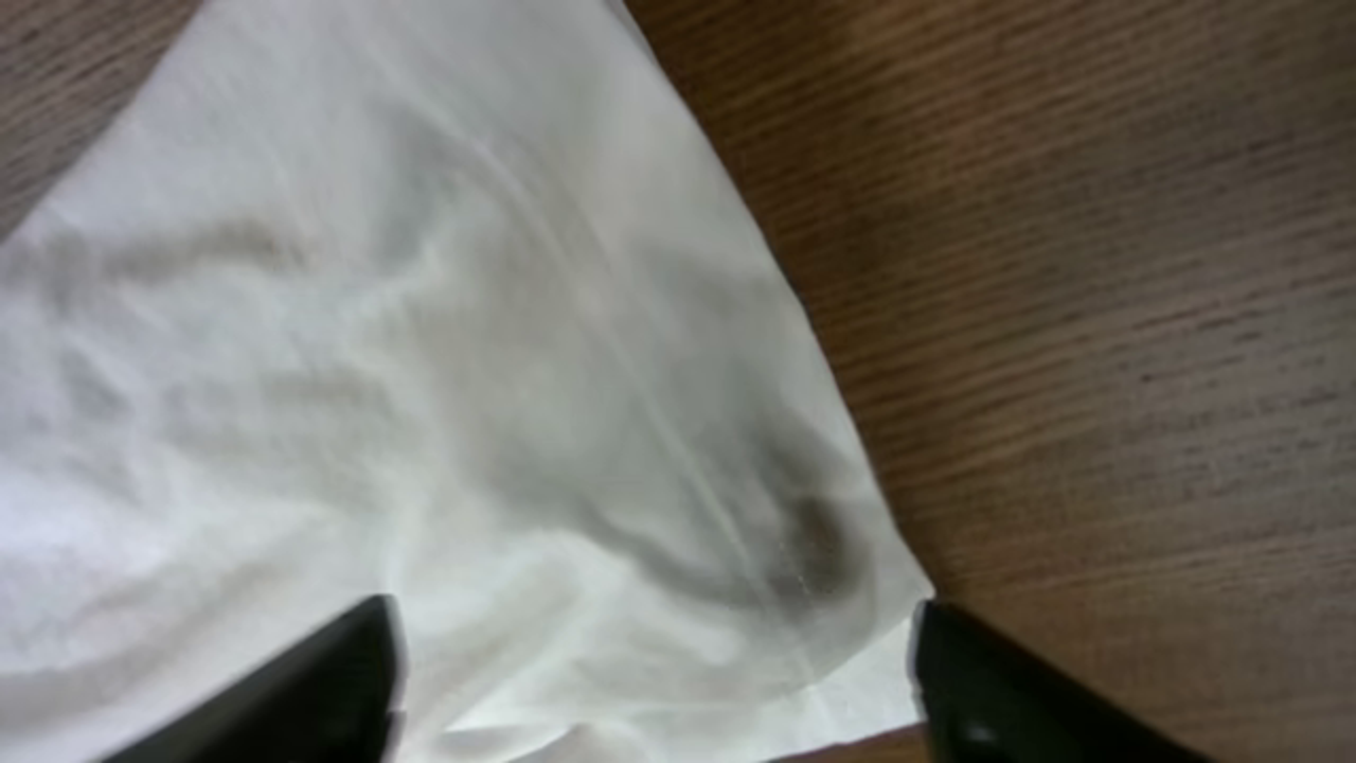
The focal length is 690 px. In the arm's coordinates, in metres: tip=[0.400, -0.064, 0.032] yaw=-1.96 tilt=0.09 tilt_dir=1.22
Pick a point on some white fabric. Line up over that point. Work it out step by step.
White fabric: pixel (412, 361)
Going straight down, the gripper lands at: (690, 472)
Offset right in the picture ≈ -0.052 m
Offset up in the picture ≈ 0.021 m
Picture right, in the arm's axes = (cos(yaw), sin(yaw)) = (cos(-1.96), sin(-1.96)) = (-0.379, -0.925)
Picture up, in the arm's axes = (-sin(yaw), cos(yaw)) = (0.925, -0.379)
Move = offset right * picture right + offset up * picture up = -0.052 * (-0.379, -0.925) + 0.021 * (0.925, -0.379) = (0.039, 0.040) m
New position = tip + move = (0.400, -0.064) + (0.039, 0.040) = (0.439, -0.024) m
Distance to move = sqrt(0.039^2 + 0.040^2) = 0.056 m
Already lined up (within 0.02 m)? 0.056 >= 0.02, so no
